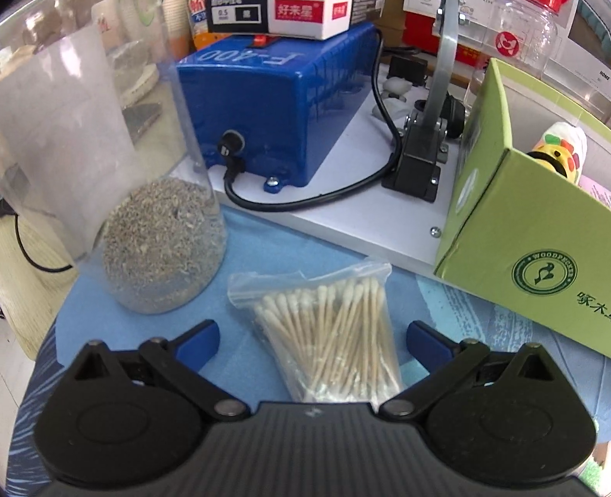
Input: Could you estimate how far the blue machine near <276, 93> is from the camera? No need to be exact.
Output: 136mm
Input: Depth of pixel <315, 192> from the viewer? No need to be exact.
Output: 183mm
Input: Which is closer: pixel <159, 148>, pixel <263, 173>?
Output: Pixel <159, 148>
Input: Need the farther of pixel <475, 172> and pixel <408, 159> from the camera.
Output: Pixel <408, 159>
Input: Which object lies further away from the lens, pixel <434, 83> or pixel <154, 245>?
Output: Pixel <434, 83>
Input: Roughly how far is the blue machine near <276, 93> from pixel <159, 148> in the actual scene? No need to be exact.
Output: 72mm
